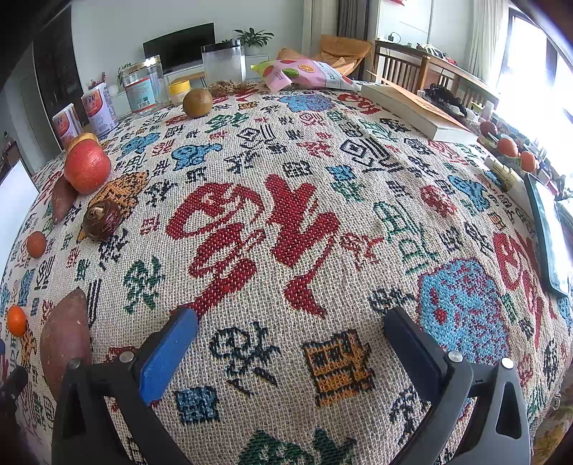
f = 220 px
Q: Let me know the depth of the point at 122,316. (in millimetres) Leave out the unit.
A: 105
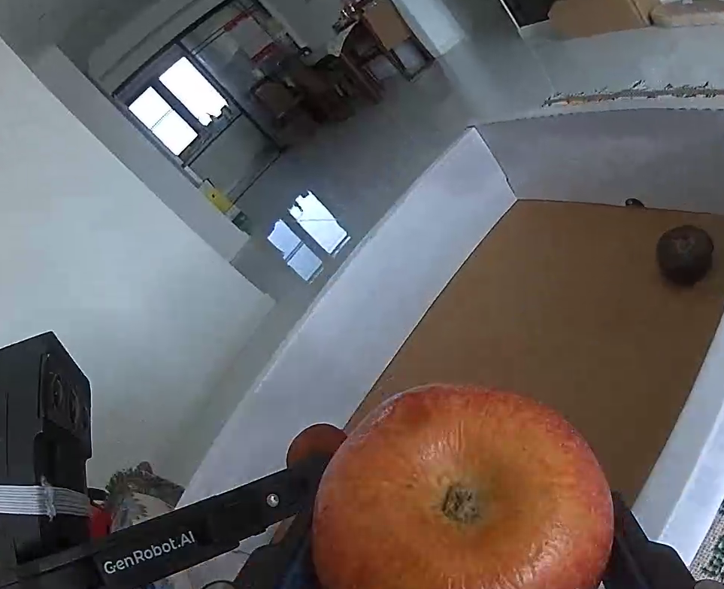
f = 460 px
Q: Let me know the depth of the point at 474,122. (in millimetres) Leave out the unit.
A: 424
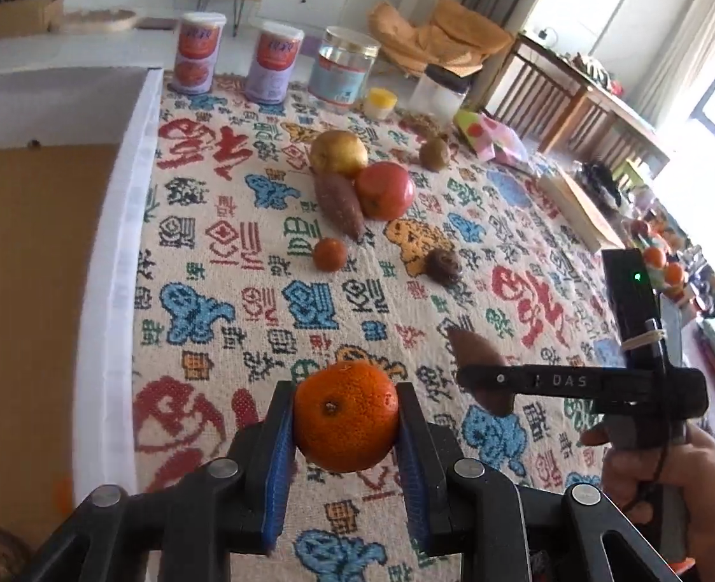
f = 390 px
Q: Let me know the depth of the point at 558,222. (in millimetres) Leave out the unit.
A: 651
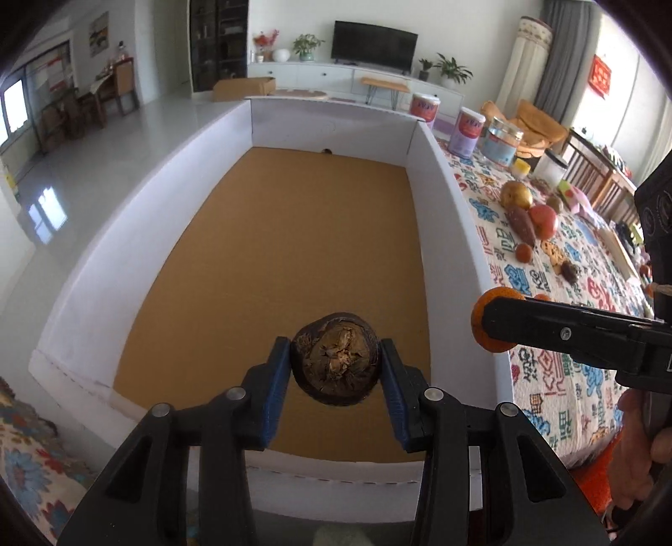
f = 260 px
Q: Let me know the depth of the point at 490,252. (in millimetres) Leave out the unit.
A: 326
